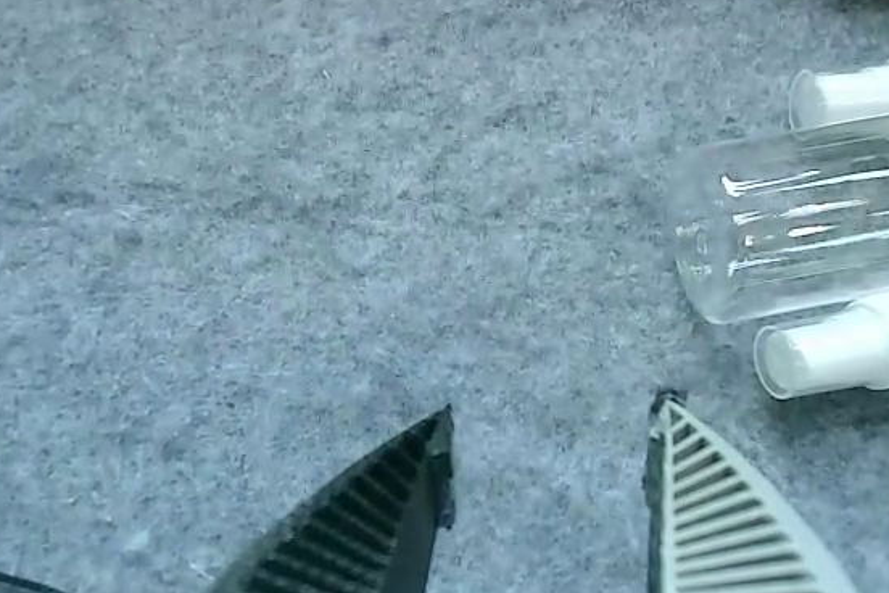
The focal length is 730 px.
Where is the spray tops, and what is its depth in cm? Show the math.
Pixel: (854, 344)
Edges: (875, 294), (888, 388)
Apparent size = √((888 − 875)² + (388 − 294)²) = 95 px
Physical size ≈ 2.2 cm
Depth = focal length × physical size / apparent size = 730 × 2.2 / 95 = 16.9 cm
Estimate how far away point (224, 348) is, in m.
0.185
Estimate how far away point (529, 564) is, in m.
0.170
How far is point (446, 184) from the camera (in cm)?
19.7
